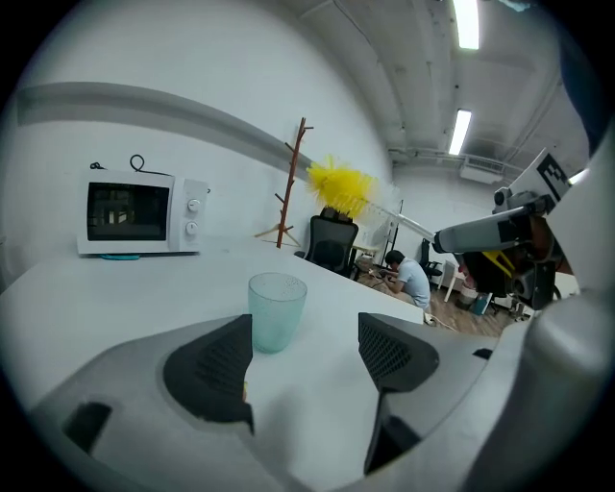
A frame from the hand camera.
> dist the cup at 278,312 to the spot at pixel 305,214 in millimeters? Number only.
1422
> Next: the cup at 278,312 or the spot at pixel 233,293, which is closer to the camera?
cup at 278,312
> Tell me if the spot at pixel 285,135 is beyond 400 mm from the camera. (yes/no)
Yes
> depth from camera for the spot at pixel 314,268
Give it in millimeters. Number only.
574
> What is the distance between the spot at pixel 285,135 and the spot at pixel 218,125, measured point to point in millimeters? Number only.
479
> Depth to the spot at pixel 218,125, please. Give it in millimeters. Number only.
678
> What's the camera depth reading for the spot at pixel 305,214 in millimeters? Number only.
1515
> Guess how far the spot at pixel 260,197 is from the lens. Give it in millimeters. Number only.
1079
